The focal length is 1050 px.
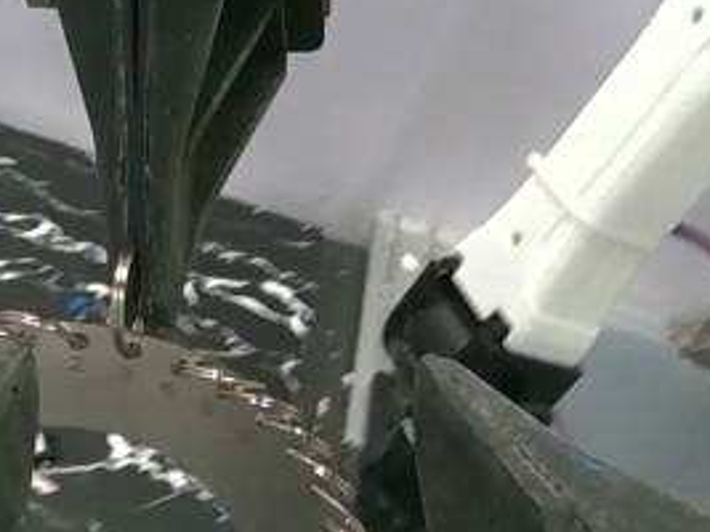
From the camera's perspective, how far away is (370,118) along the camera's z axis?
77.0 centimetres

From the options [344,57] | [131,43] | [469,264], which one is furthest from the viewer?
[344,57]

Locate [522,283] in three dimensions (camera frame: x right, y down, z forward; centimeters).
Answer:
(7.3, 0.7, 47.5)

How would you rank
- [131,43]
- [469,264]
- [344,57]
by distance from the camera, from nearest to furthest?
1. [131,43]
2. [469,264]
3. [344,57]

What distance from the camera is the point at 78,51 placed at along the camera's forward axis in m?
0.209

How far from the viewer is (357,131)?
2.546ft

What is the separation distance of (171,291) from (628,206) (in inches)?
11.00

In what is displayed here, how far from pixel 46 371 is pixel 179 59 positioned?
2.83 inches

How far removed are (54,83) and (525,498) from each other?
73.0cm

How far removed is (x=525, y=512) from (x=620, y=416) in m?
0.659

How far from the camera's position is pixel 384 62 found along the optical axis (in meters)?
0.744

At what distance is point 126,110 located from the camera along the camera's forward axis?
0.212 m

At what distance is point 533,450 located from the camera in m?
0.107

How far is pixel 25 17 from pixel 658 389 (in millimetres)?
528

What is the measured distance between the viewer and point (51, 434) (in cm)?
53.7

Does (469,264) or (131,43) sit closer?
(131,43)

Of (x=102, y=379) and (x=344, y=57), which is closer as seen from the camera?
(x=102, y=379)

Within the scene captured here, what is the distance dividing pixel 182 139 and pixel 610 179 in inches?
10.90

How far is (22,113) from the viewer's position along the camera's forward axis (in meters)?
0.768

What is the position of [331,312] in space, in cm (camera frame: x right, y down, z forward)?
(-1.8, 3.1, 71.4)

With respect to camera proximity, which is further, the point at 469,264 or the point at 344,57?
the point at 344,57

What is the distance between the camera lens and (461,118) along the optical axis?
30.11 inches

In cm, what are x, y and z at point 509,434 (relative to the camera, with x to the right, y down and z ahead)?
(1.6, 1.8, 11.2)
